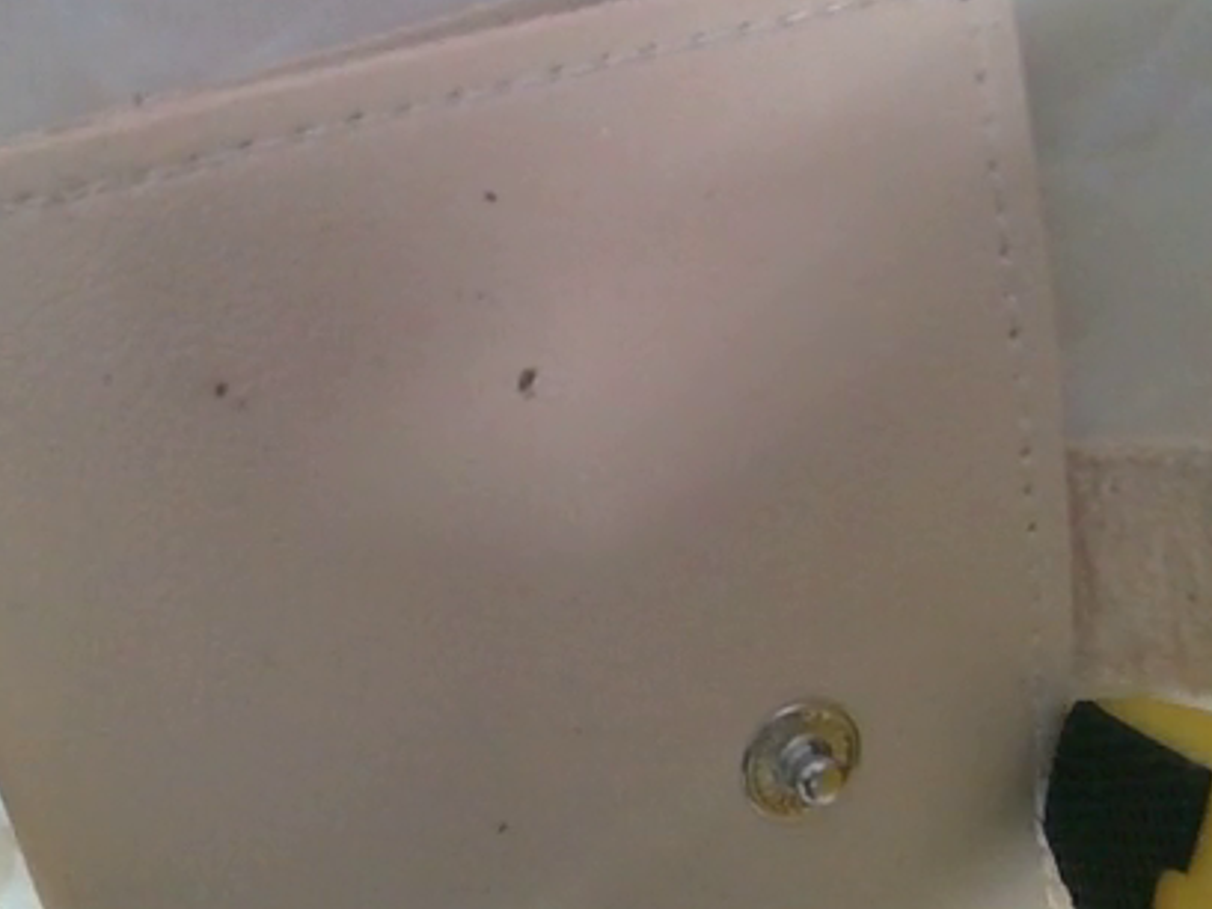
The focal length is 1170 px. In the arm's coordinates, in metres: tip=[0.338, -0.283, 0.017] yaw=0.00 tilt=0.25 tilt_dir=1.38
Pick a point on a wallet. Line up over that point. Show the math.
Wallet: pixel (485, 408)
Where the gripper would land: (480, 748)
Error right in the picture: about -0.001 m
Error up in the picture: about 0.032 m
Picture right, in the arm's axes = (cos(yaw), sin(yaw)) = (cos(0.00), sin(0.00)) = (1.000, 0.000)
Picture up, in the arm's axes = (-sin(yaw), cos(yaw)) = (0.000, 1.000)
Move = error right * picture right + error up * picture up = -0.001 * (1.000, 0.000) + 0.032 * (0.000, 1.000) = (-0.001, 0.032) m
Target = tip + move = (0.338, -0.283) + (-0.001, 0.032) = (0.337, -0.251) m
Distance to move = sqrt((-0.001)^2 + 0.032^2) = 0.032 m
Lined up already (within 0.02 m)? 0.032 >= 0.02, so no
